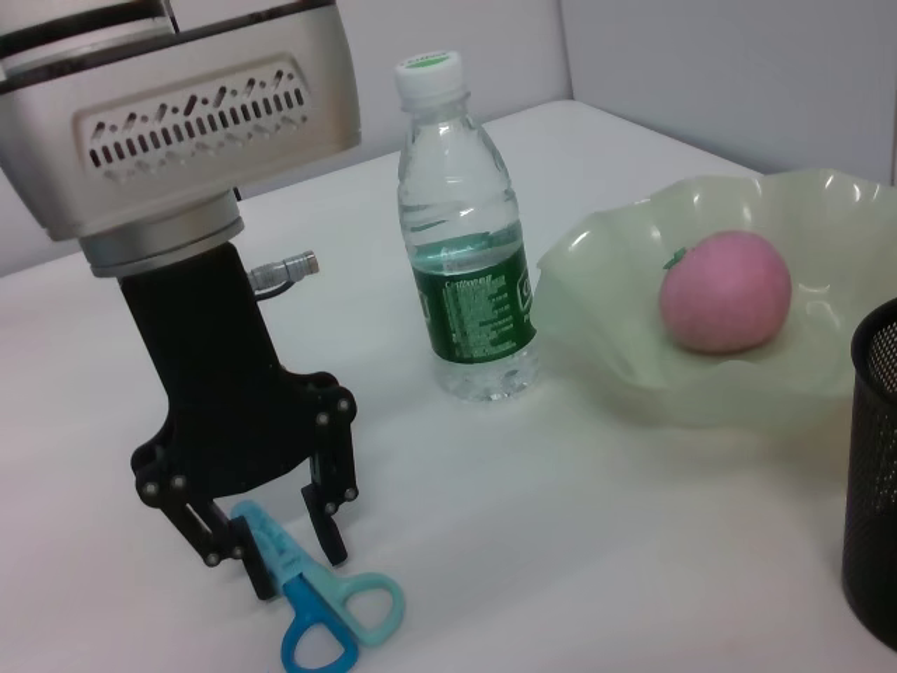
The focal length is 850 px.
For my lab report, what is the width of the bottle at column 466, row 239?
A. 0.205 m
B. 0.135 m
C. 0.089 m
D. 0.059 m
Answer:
D
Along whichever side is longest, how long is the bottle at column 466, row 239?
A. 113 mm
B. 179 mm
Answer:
B
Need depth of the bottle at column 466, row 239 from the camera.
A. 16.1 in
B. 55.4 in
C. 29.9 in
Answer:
A
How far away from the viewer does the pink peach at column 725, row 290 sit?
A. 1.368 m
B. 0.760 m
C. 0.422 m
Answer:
C
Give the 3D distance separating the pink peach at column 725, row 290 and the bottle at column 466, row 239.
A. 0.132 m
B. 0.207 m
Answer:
A
